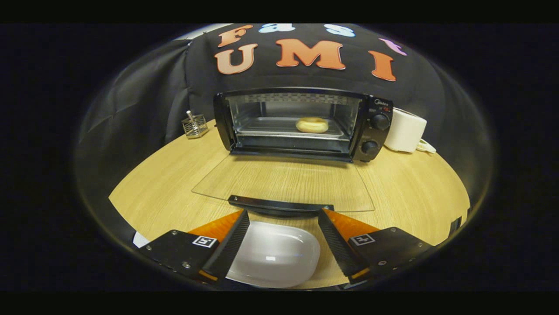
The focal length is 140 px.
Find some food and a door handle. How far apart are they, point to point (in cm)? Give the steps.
Food: at (312, 125), depth ~ 33.4 cm
Door handle: at (280, 205), depth ~ 20.8 cm
Gap across the image ~ 19.5 cm
Depth gap = 33.4 - 20.8 = 12.6 cm
Total distance = sqrt(gap across the image**2 + depth gap**2) = sqrt(19.5**2 + 12.6**2) = 23.2 cm
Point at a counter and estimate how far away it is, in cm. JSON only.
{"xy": [165, 192], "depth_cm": 27.0}
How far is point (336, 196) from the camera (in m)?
0.266
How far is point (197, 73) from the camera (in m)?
0.698
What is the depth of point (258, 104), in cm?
46.1
